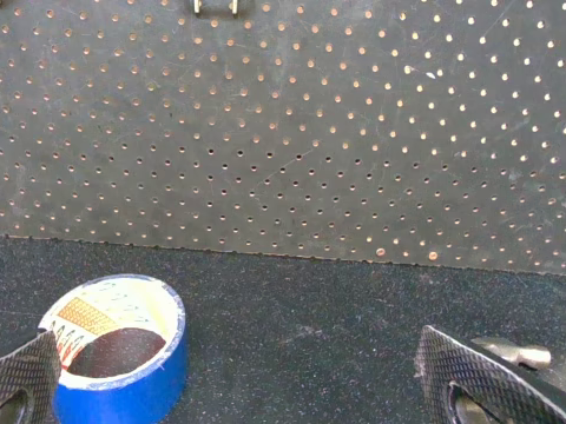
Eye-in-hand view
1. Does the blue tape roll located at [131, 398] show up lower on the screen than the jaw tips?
yes
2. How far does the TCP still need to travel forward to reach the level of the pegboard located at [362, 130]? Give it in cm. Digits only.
25.2
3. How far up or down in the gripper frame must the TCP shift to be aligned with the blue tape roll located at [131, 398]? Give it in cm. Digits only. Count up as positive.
-11.1
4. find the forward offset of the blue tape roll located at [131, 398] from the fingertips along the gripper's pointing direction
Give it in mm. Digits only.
61
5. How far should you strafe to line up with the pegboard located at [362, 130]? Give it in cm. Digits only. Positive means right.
10.0
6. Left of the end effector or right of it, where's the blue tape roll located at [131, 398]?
left
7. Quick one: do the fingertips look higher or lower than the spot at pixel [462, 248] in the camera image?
lower
